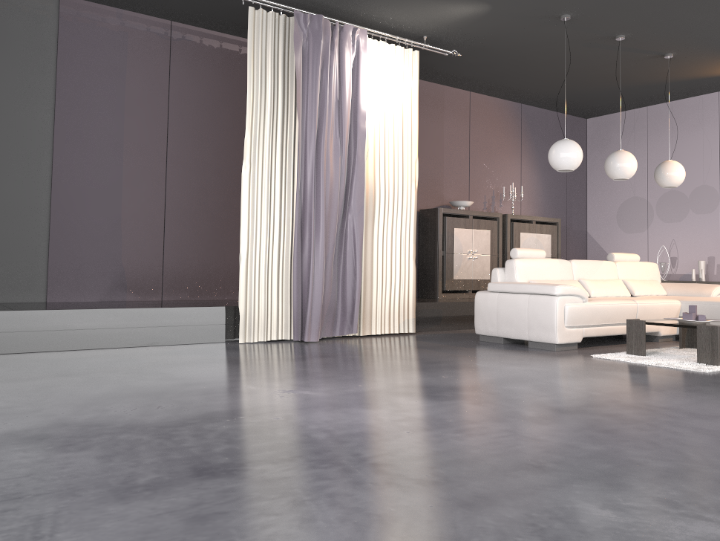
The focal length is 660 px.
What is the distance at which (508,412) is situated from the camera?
9.81 ft

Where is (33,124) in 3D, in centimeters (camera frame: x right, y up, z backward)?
(-281, 125, -563)

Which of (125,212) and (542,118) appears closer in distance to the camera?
(125,212)

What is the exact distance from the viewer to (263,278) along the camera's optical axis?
5.60m

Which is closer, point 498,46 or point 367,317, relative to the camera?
point 367,317

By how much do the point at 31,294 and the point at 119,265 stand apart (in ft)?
2.49

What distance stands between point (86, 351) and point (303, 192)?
2133 millimetres

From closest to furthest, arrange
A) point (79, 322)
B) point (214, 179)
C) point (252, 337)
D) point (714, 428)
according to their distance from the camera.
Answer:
1. point (714, 428)
2. point (79, 322)
3. point (252, 337)
4. point (214, 179)

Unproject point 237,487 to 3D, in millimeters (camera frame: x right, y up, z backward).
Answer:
(-352, -619, -1926)

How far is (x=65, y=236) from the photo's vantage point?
5777mm

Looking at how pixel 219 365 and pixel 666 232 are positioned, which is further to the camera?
pixel 666 232

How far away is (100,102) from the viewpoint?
5.92m

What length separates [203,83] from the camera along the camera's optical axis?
6.46 meters

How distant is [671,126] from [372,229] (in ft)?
16.9

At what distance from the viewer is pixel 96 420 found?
2704 millimetres

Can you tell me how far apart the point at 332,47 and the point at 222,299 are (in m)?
2.68

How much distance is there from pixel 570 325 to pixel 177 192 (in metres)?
3.81

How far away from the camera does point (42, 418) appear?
8.95 ft

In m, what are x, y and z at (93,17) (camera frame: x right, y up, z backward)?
(-2.42, 2.29, -5.86)

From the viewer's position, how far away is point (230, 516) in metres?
1.70

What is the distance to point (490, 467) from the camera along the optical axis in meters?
2.15

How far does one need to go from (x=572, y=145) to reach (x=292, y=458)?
4.53 metres

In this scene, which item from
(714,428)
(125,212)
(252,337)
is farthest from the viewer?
(125,212)
